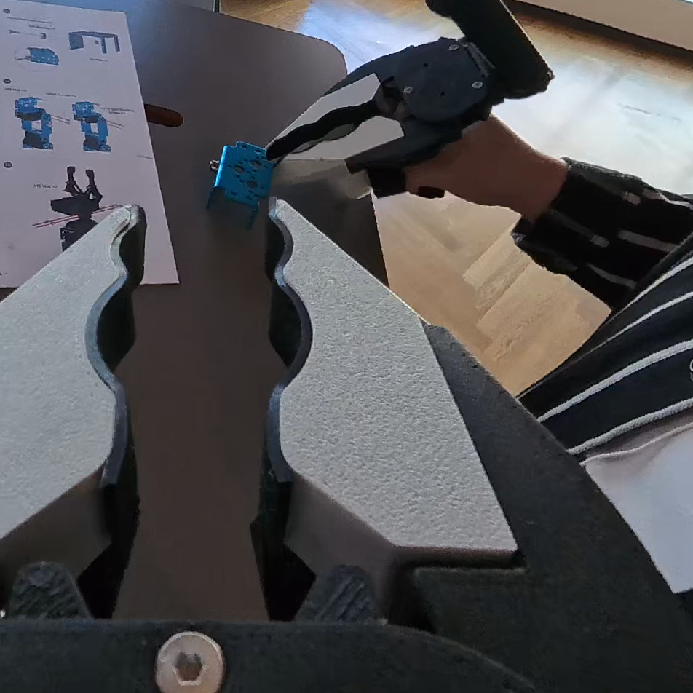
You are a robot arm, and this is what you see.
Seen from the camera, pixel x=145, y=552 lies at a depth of 26.8 cm.
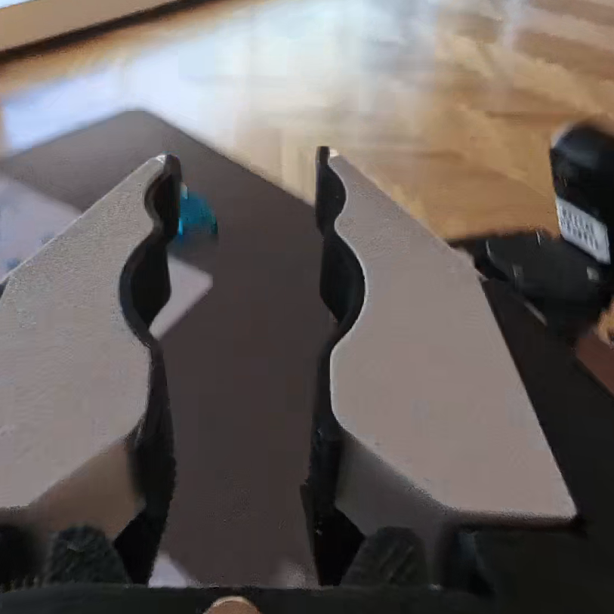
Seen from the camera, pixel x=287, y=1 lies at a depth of 400.4 cm.
